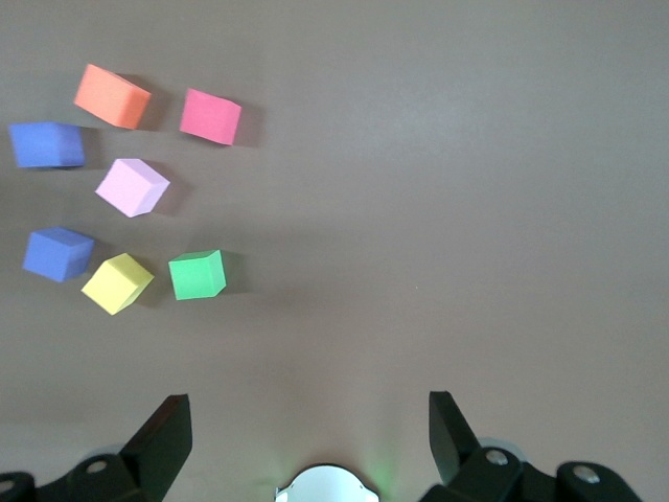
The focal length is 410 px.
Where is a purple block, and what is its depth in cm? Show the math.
Position in the image: (131, 187)
Edge pixels: (117, 207), (148, 165)
Span in the image = sqrt((148 - 117)^2 + (207 - 165)^2) = 52 px
True span ≈ 7.8 cm
Distance from the camera = focal length * true span / span in the image = 410 * 7.8 / 52 = 61.5 cm
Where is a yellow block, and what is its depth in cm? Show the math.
Position in the image: (119, 281)
Edge pixels: (99, 304), (135, 261)
Span in the image = sqrt((135 - 99)^2 + (304 - 261)^2) = 56 px
True span ≈ 8.3 cm
Distance from the camera = focal length * true span / span in the image = 410 * 8.3 / 56 = 60.8 cm
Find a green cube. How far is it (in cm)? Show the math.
Position in the image: (199, 276)
Edge pixels: (172, 279), (222, 271)
Span in the image = sqrt((222 - 172)^2 + (279 - 271)^2) = 51 px
True span ≈ 7.5 cm
Distance from the camera = focal length * true span / span in the image = 410 * 7.5 / 51 = 60.3 cm
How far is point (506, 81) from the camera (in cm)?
58.9
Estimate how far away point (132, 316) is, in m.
0.68
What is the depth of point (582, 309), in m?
0.66
